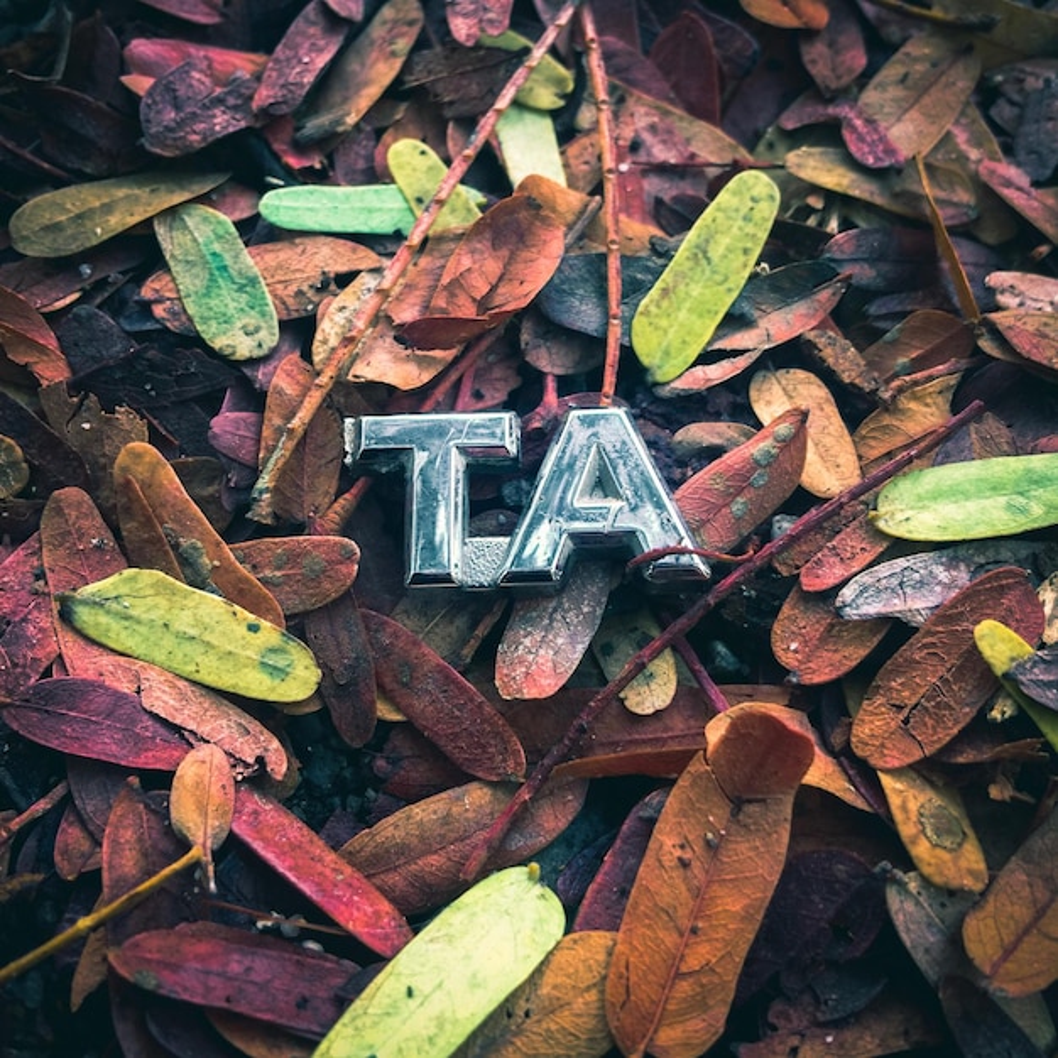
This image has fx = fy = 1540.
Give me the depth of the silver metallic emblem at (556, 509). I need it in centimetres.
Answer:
23.9
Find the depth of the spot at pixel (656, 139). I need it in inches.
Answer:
10.8
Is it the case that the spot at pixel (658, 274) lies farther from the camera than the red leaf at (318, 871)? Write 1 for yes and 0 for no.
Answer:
1
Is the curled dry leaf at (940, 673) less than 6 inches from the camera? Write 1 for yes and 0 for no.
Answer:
0
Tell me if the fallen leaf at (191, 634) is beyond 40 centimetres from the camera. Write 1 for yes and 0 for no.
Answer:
0
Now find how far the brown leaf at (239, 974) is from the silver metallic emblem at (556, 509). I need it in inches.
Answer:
3.3
